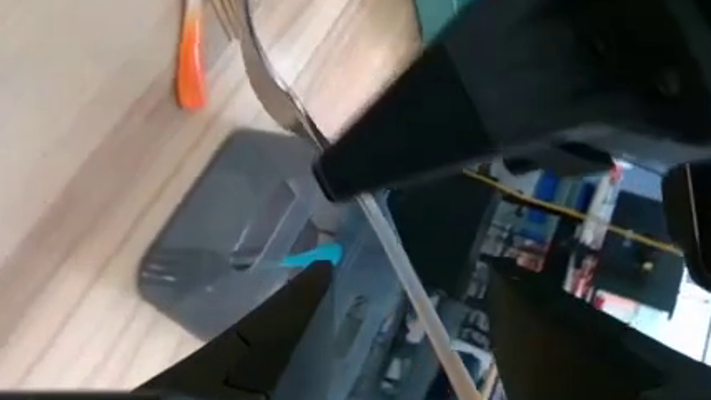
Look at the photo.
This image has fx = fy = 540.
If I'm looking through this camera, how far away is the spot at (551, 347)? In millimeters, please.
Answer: 79 millimetres
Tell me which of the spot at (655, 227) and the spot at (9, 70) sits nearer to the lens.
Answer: The spot at (9, 70)
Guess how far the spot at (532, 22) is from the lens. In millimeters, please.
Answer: 111 millimetres
